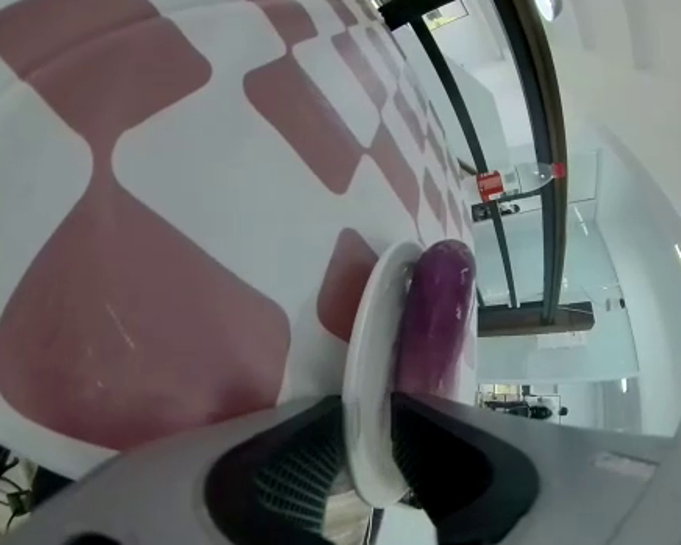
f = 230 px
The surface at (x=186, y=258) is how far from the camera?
64 mm
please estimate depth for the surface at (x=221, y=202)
75 mm
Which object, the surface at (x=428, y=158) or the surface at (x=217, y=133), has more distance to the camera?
the surface at (x=428, y=158)
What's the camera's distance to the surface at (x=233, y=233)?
77 mm
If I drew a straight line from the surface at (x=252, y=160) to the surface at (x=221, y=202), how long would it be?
26 mm
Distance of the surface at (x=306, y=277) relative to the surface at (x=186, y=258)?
49 mm
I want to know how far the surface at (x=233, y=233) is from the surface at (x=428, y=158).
303 mm
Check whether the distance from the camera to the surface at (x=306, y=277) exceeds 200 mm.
nope
